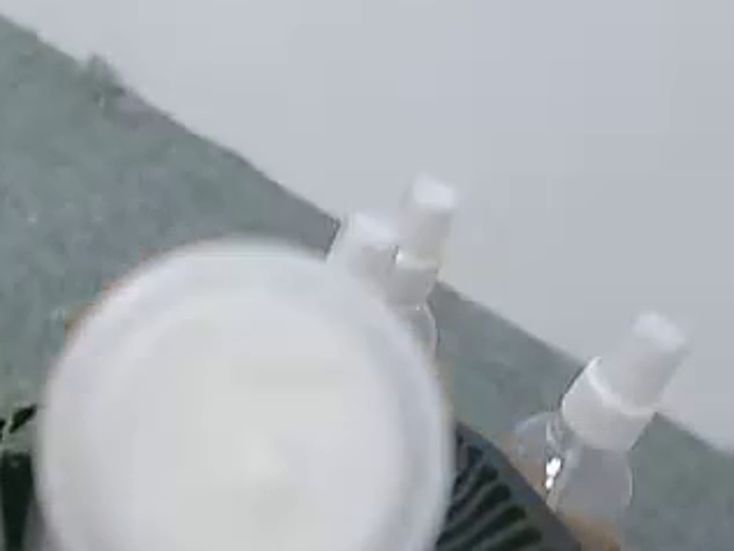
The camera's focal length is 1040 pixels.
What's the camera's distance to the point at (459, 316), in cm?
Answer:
53.7 cm
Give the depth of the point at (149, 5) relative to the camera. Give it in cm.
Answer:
58.6 cm
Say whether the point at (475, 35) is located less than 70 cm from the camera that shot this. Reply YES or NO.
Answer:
YES
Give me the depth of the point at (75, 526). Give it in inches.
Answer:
3.6 in
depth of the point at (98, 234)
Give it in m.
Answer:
0.492 m
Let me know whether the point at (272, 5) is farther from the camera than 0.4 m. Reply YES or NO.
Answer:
YES
